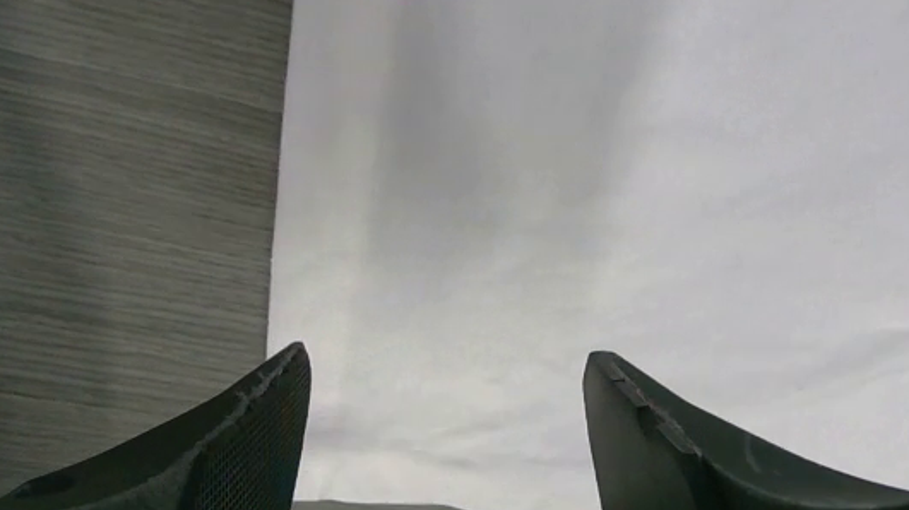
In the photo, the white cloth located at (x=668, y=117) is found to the right of the gripper.
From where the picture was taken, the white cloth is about seventeen centimetres away.
